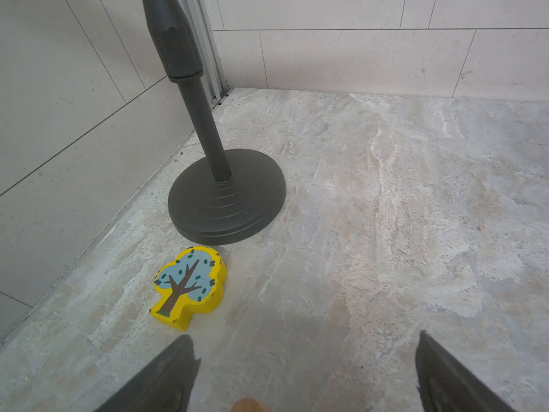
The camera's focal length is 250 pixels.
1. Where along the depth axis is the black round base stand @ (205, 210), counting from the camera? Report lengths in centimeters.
Around 22.2 centimetres
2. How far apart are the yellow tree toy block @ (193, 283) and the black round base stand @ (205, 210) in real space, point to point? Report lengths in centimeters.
Around 6.5 centimetres
